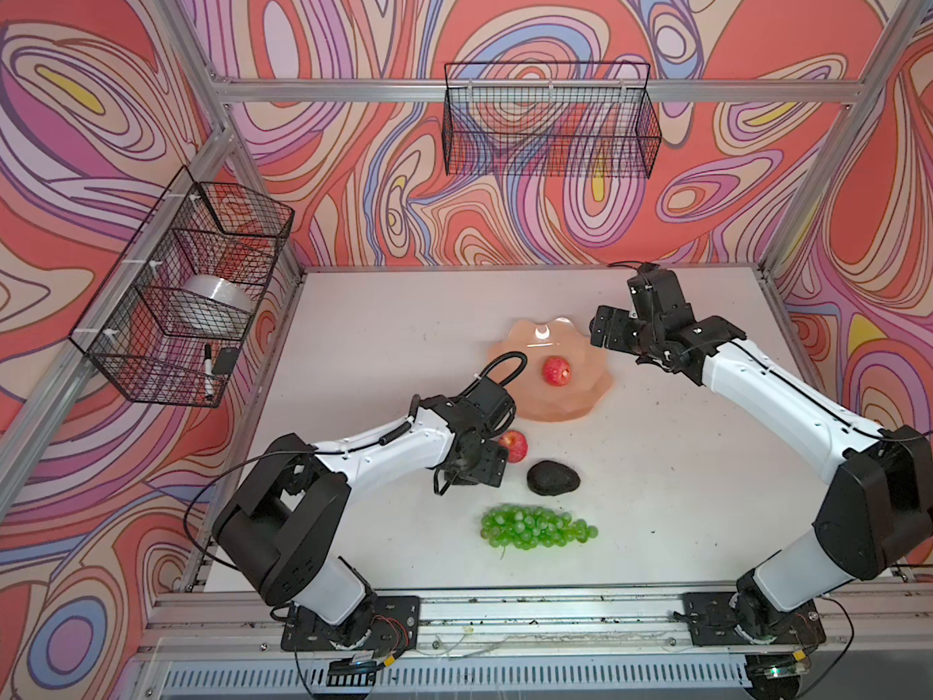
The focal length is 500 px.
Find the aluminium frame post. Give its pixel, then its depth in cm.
(888, 52), 86.4 cm
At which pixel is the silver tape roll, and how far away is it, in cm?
(232, 293), 75.0 cm
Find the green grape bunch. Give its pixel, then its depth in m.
(510, 525), 0.796 m
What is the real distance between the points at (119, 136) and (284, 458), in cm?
58.5
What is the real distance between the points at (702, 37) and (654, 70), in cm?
9.4
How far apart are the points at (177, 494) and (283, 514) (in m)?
0.498
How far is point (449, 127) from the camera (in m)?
0.952
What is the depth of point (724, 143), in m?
1.043
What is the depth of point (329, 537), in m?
0.465
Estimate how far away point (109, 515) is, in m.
0.685
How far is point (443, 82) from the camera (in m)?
0.881
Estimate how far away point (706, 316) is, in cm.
114.8
